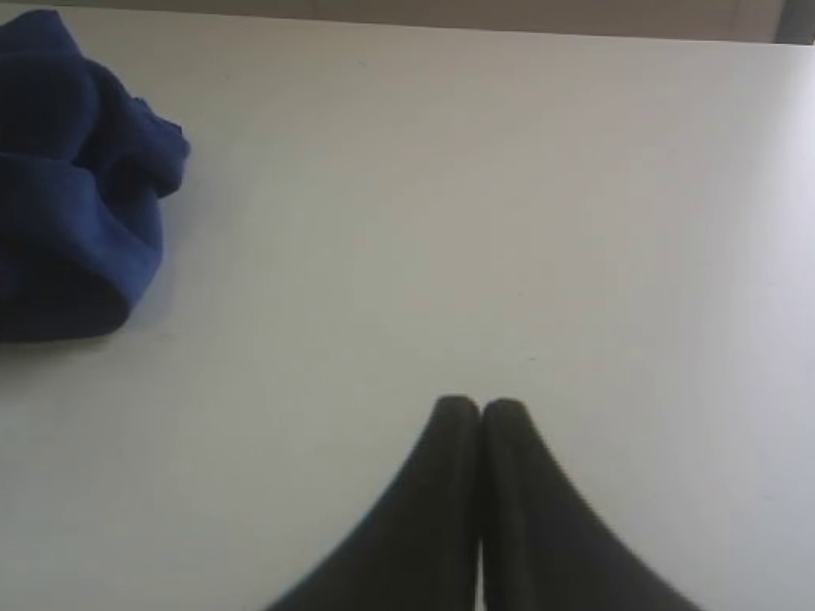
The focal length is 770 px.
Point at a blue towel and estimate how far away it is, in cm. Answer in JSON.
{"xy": [66, 237], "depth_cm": 31.7}
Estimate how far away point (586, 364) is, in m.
0.349
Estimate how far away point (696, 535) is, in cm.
27.9
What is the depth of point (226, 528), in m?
0.275
